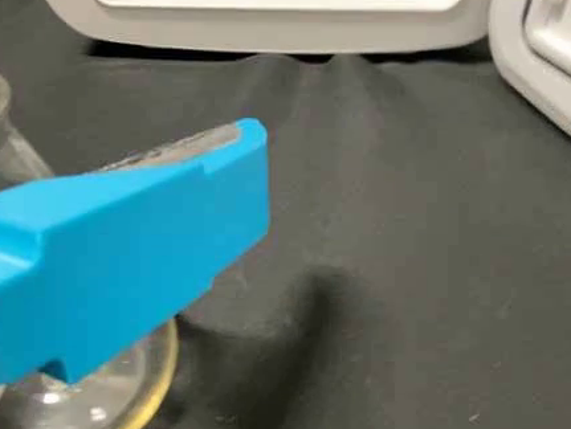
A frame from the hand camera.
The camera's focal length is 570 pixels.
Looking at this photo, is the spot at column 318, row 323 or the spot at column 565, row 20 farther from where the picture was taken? the spot at column 565, row 20
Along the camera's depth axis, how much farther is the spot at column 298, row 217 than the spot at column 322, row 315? 1.6 inches
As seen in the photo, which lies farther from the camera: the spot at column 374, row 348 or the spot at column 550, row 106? the spot at column 550, row 106
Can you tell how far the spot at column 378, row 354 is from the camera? 7.8 inches
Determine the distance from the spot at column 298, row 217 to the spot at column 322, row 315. 2.2 inches
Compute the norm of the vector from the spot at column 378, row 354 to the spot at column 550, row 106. 6.7 inches
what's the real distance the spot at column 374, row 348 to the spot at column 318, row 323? 0.9 inches
